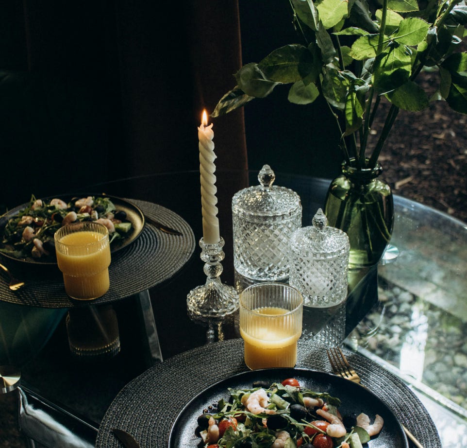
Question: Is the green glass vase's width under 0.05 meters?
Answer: no

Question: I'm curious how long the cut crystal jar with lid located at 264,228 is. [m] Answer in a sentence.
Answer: I'd put the cut crystal jar with lid located at 264,228 at 0.16 meters.

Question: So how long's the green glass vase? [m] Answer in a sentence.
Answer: It comes to about 0.16 meters.

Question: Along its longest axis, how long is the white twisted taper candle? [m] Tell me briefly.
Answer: 0.17 meters.

